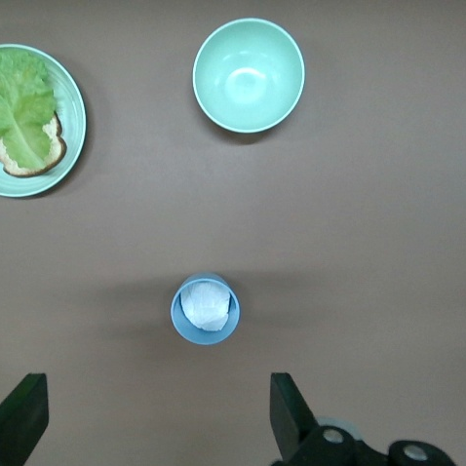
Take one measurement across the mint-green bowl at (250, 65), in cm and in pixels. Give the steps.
Physical size: about 13.5 cm
Opposite edges: (193, 75), (304, 75)
Apparent size = 304 - 193 = 111 px
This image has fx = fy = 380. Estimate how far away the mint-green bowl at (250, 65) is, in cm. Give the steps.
Distance from the camera = focal length * physical size / apparent size = 380 * 13.5 / 111 = 46.2 cm
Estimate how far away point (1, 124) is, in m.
0.50
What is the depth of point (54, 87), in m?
0.51
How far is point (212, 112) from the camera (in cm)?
48.4
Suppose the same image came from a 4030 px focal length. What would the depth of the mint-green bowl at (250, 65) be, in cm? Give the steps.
Distance from the camera = focal length * physical size / apparent size = 4030 * 13.5 / 111 = 490.1 cm
